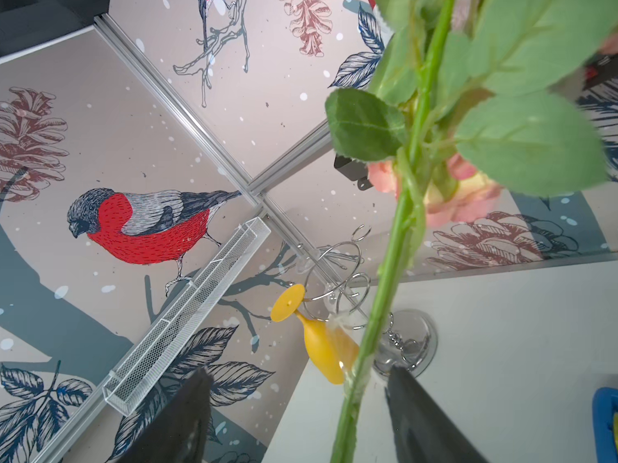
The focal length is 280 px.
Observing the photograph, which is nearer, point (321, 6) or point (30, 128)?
point (321, 6)

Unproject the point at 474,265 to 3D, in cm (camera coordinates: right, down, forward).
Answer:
(37.2, 7.0, 63.5)

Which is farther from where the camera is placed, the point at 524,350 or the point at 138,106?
the point at 138,106

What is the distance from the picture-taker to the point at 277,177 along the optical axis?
712 millimetres

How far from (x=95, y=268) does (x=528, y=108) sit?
72.1cm

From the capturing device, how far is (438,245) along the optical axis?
653mm

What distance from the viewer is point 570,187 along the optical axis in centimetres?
6.4

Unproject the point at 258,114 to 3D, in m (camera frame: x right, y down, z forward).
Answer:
(-0.120, -0.260, 0.640)

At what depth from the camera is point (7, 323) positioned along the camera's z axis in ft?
1.571

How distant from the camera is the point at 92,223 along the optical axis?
58.2 cm

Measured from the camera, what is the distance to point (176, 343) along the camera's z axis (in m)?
0.569

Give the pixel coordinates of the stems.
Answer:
(391,271)

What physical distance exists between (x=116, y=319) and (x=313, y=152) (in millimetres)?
534

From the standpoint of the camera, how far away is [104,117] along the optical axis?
628 mm

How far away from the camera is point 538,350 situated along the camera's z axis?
1.411 feet

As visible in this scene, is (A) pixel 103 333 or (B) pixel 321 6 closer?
(B) pixel 321 6

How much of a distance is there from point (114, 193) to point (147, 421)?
46.8 centimetres

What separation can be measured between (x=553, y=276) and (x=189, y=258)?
0.751 m
